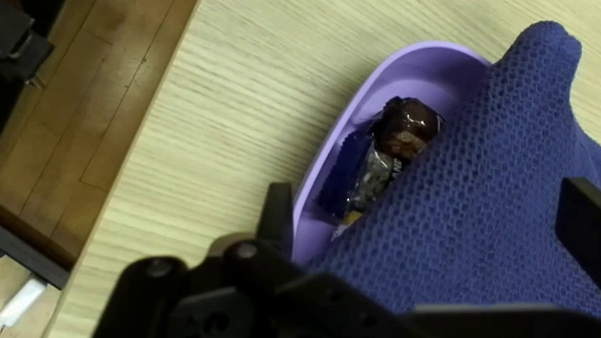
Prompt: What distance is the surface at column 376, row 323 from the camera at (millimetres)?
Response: 86

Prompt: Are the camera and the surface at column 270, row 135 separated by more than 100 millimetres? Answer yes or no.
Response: Yes.

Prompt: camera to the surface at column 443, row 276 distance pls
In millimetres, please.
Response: 225

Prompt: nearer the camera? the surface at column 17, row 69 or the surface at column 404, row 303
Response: surface at column 404, row 303

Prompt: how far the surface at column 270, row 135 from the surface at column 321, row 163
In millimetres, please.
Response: 36

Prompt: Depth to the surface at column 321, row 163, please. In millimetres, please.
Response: 234

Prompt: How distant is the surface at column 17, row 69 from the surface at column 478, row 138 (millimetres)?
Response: 226

